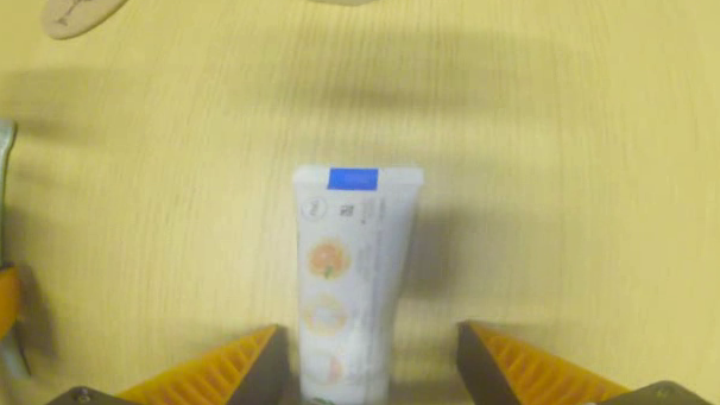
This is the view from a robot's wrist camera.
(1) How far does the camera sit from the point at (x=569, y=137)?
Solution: 5.6 inches
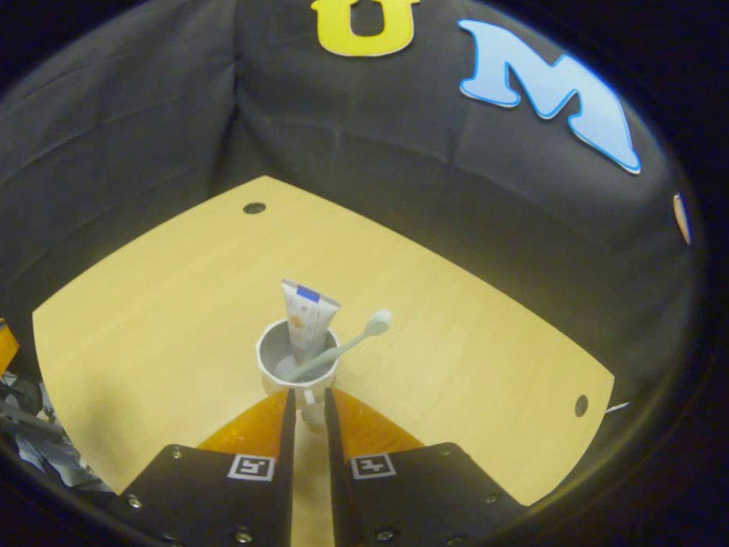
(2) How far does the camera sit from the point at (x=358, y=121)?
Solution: 17.6 inches
